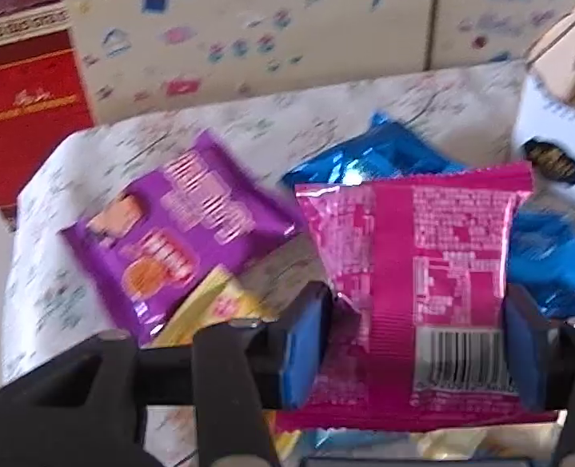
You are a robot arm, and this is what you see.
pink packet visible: yes
